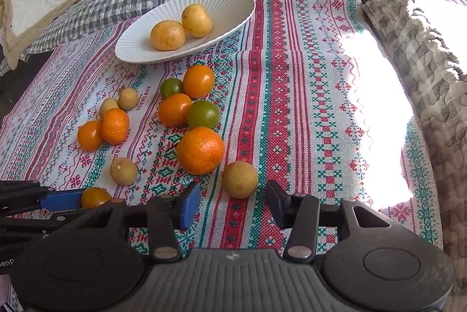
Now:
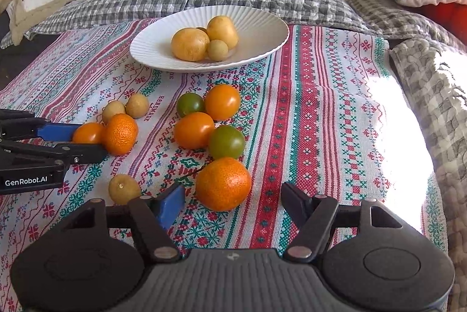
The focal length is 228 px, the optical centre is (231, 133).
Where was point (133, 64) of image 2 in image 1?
[122, 63]
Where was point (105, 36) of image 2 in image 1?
[94, 43]
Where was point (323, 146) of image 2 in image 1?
[294, 105]
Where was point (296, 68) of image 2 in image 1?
[268, 37]
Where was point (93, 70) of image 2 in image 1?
[87, 76]
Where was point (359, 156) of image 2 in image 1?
[330, 109]
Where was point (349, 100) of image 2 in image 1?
[318, 58]
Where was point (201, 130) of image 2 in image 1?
[181, 108]
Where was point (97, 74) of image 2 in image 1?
[91, 79]
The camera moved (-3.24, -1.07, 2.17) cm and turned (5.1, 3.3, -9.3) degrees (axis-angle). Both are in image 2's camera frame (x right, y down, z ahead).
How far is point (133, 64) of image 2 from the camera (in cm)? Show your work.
Same point in image 1: (122, 63)
Lens distortion: too large to triangulate
Depth ~ 29.6 cm
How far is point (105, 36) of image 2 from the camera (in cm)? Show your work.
Same point in image 1: (94, 43)
Lens distortion: too large to triangulate
Depth ~ 40.5 cm
